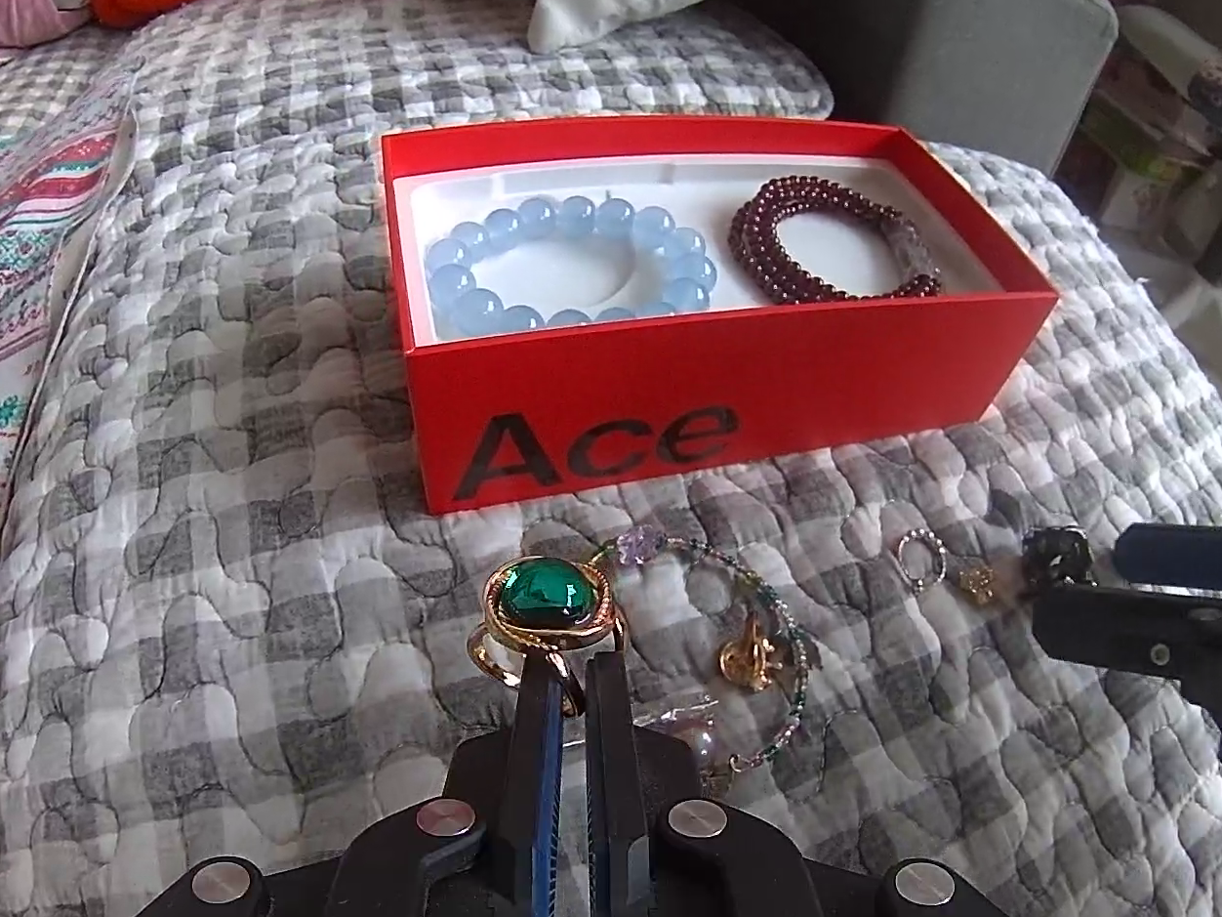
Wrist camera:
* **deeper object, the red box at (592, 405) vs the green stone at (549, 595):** red box
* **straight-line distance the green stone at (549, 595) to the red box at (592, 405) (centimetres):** 5.6
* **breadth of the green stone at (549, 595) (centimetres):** 1.7
